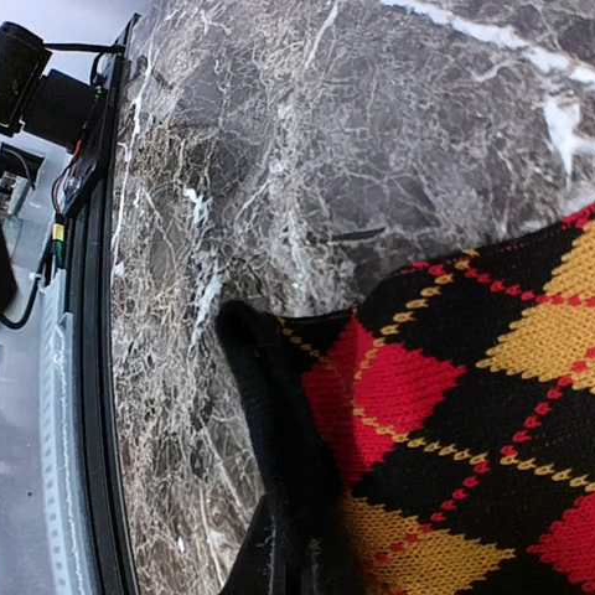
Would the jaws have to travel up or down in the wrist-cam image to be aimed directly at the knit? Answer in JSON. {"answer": "up"}
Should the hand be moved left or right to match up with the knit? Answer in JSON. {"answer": "right"}
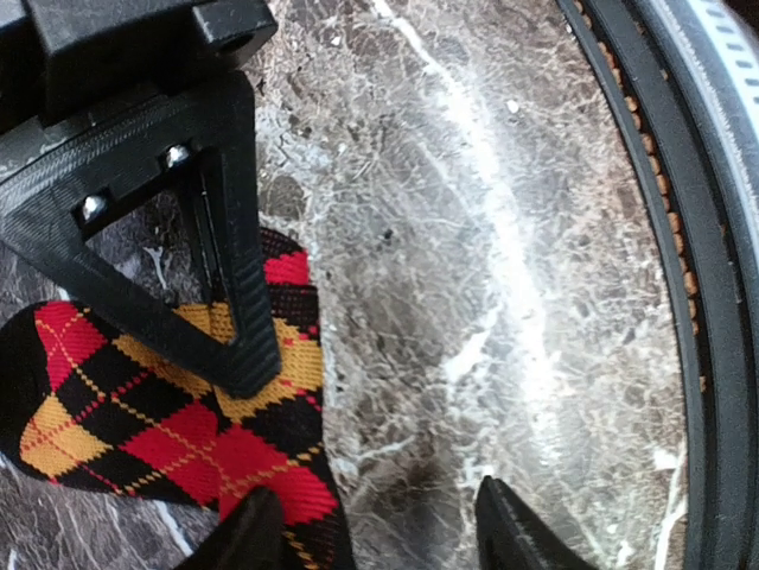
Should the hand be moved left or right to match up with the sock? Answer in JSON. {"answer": "left"}
